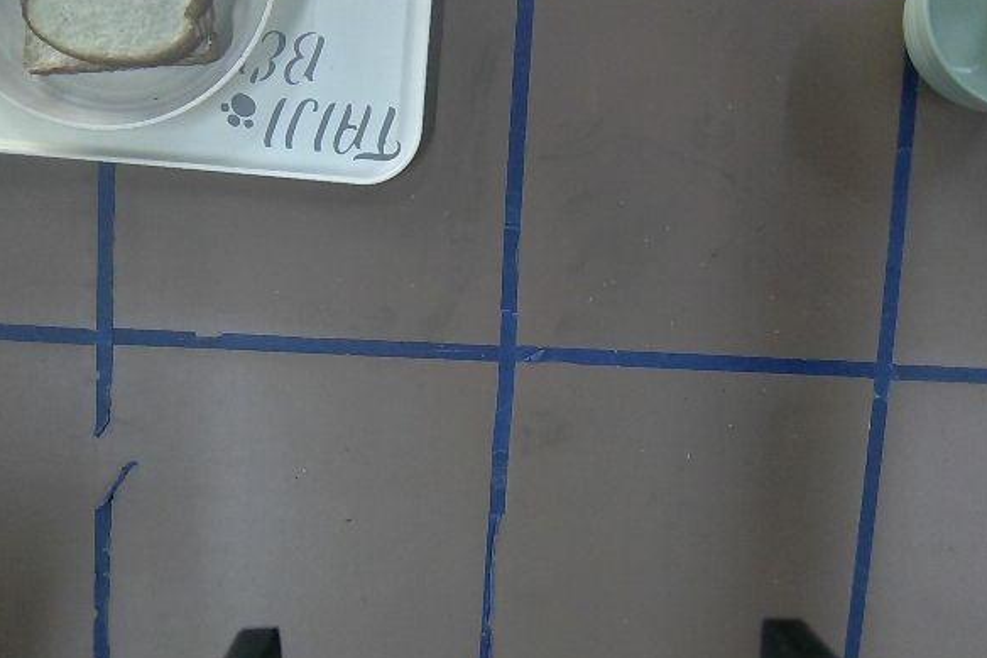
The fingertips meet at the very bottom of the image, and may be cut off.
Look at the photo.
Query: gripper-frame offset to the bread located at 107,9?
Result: Left: 20.0 cm, up: 21.3 cm and forward: 28.3 cm.
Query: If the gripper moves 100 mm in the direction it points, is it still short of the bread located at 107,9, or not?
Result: Yes.
